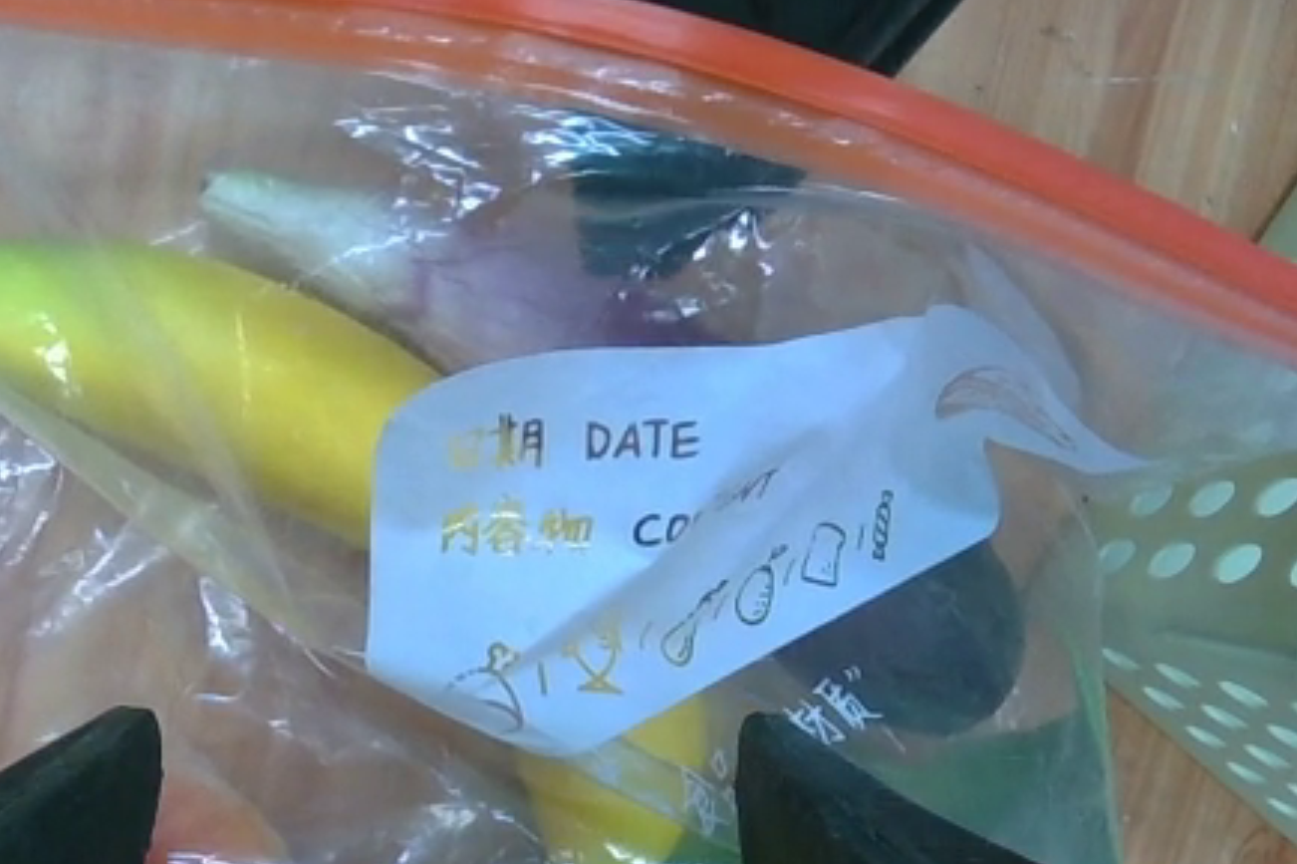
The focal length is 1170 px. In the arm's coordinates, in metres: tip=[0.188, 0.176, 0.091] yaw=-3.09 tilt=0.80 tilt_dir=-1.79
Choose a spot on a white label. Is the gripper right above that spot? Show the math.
White label: at (605, 524)
Where the gripper would land: (349, 650)
Gap right in the image: about 0.017 m
Gap up in the image: about 0.029 m
Image right, in the arm's axes = (cos(yaw), sin(yaw)) = (cos(-3.09), sin(-3.09)) = (-0.999, -0.052)
Image up, in the arm's axes = (-sin(yaw), cos(yaw)) = (0.052, -0.999)
Move = gap right * image right + gap up * image up = 0.017 * (-0.999, -0.052) + 0.029 * (0.052, -0.999) = (-0.015, -0.030) m
New position = tip + move = (0.188, 0.176) + (-0.015, -0.030) = (0.173, 0.146) m
Length of the move = sqrt((-0.015)^2 + (-0.030)^2) = 0.034 m
Lined up (within 0.02 m)? 0.034 >= 0.02, so no
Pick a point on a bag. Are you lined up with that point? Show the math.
Bag: at (318, 231)
Where the gripper would land: (349, 650)
Gap right in the image: about -0.007 m
Gap up in the image: about 0.076 m
Image right, in the arm's axes = (cos(yaw), sin(yaw)) = (cos(-3.09), sin(-3.09)) = (-0.999, -0.052)
Image up, in the arm's axes = (-sin(yaw), cos(yaw)) = (0.052, -0.999)
Move = gap right * image right + gap up * image up = -0.007 * (-0.999, -0.052) + 0.076 * (0.052, -0.999) = (0.011, -0.076) m
New position = tip + move = (0.188, 0.176) + (0.011, -0.076) = (0.199, 0.100) m
Length of the move = sqrt(0.011^2 + (-0.076)^2) = 0.077 m
Lined up (within 0.02 m)? 0.077 >= 0.02, so no
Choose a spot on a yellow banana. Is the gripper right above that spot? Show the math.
Yellow banana: at (180, 357)
Where the gripper would land: (349, 650)
Gap right in the image: about -0.030 m
Gap up in the image: about 0.053 m
Image right, in the arm's axes = (cos(yaw), sin(yaw)) = (cos(-3.09), sin(-3.09)) = (-0.999, -0.052)
Image up, in the arm's axes = (-sin(yaw), cos(yaw)) = (0.052, -0.999)
Move = gap right * image right + gap up * image up = -0.030 * (-0.999, -0.052) + 0.053 * (0.052, -0.999) = (0.033, -0.051) m
New position = tip + move = (0.188, 0.176) + (0.033, -0.051) = (0.221, 0.125) m
Length of the move = sqrt(0.033^2 + (-0.051)^2) = 0.061 m
Lined up (within 0.02 m)? 0.061 >= 0.02, so no
